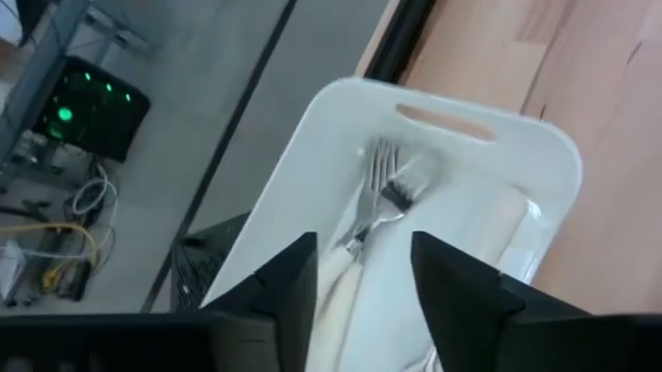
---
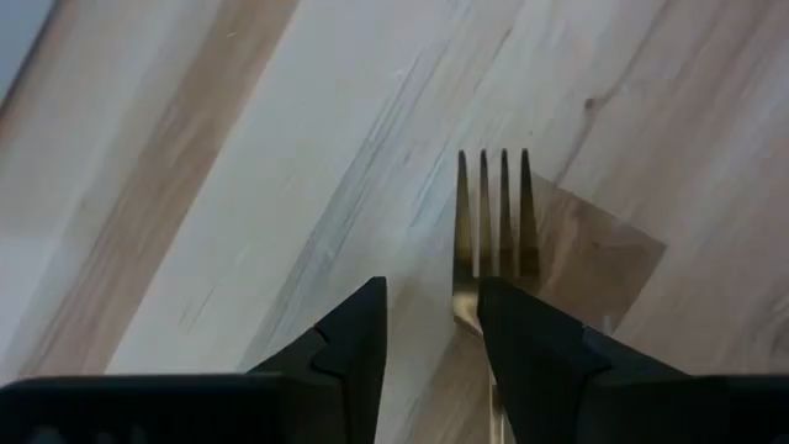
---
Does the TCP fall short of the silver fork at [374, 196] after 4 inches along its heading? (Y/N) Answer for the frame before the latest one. Y.
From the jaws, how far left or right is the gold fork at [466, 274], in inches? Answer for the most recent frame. Right by 0.4 inches.
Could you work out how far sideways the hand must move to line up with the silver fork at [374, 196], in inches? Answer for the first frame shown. Right by 0.7 inches.
